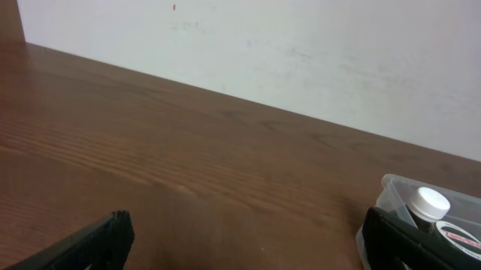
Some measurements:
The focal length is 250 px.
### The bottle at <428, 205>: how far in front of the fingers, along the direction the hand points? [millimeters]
113 mm

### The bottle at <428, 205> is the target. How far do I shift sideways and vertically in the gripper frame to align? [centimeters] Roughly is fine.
right by 18 cm / down by 9 cm

